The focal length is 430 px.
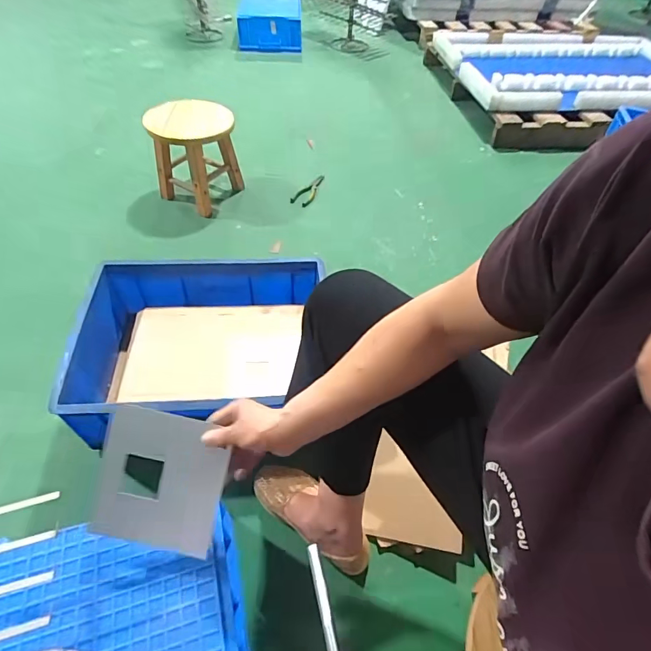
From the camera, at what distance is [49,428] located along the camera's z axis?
932mm

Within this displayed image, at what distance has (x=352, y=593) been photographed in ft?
2.406

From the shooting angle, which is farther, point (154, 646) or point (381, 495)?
point (381, 495)

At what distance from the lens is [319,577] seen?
342mm

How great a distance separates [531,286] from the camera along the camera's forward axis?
27.9cm

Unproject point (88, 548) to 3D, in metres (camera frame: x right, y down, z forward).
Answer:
(-0.325, 0.306, 0.601)

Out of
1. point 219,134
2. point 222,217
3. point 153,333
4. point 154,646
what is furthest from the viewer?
point 222,217

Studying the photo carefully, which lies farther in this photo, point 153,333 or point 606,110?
point 606,110

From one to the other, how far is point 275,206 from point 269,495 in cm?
100.8

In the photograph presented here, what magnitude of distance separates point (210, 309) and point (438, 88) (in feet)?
7.209

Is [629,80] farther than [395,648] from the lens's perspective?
Yes

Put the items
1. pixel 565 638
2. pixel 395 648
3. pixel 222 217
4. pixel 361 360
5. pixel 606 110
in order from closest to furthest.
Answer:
pixel 565 638 → pixel 361 360 → pixel 395 648 → pixel 222 217 → pixel 606 110

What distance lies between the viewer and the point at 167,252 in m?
1.394

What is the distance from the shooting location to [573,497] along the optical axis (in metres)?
0.213

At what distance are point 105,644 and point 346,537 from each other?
0.335m

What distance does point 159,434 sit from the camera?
28.24 inches

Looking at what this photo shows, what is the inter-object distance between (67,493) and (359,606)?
57.5cm

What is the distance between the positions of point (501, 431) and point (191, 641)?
1.643 feet

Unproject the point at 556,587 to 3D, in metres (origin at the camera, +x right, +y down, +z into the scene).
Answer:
(0.114, 0.129, 0.213)

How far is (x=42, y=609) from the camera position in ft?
1.827

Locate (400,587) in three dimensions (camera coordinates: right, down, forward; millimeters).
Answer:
(130, 454, 755)

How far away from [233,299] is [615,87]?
6.978 feet

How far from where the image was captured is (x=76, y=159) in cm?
173.3
